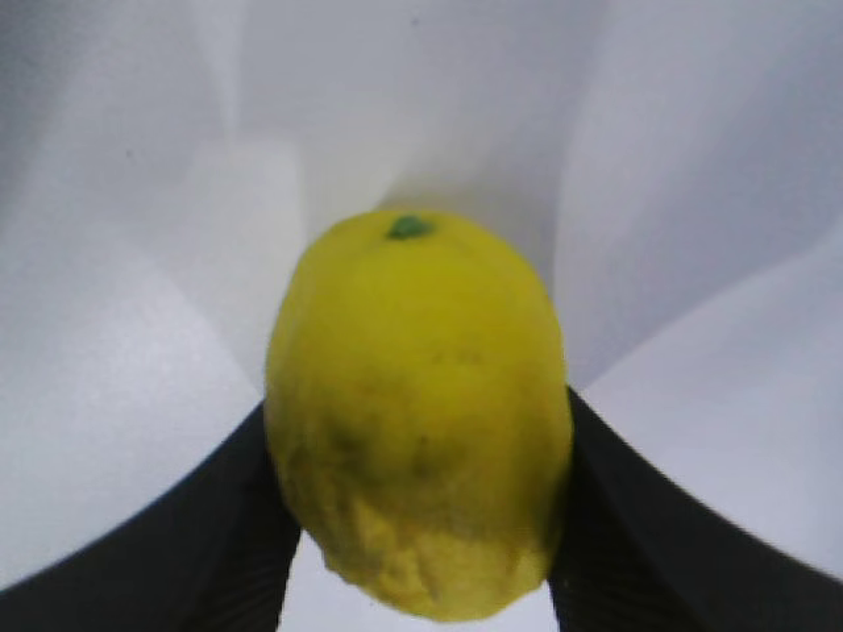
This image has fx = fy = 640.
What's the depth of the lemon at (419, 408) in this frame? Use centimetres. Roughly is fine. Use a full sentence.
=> The distance between the lens and the lemon at (419, 408) is 8 cm.
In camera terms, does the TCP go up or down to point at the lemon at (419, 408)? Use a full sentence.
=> In the camera picture, the vertical way to aim at the lemon at (419, 408) is up.
